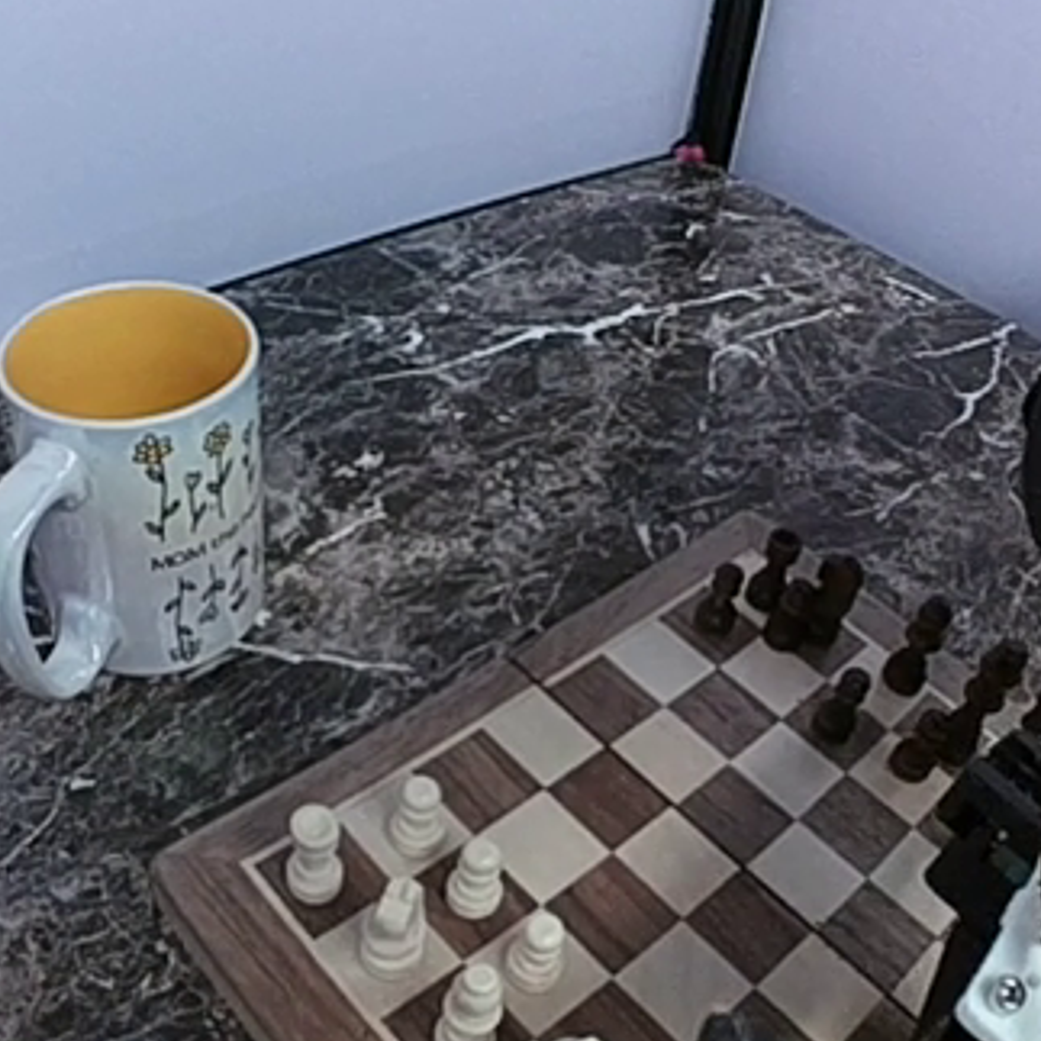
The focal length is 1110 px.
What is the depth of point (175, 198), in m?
0.60
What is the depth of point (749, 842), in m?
0.33
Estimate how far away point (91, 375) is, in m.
0.39
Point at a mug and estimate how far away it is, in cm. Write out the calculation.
Location: (127, 381)
Endpoints: (116, 285), (116, 671)
Apparent size = 671 - 285 = 386 px
True size ≈ 13.8 cm
Depth = focal length * true size / apparent size = 1110 * 13.8 / 386 = 39.7 cm
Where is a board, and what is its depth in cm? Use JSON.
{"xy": [726, 865], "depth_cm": 32.1}
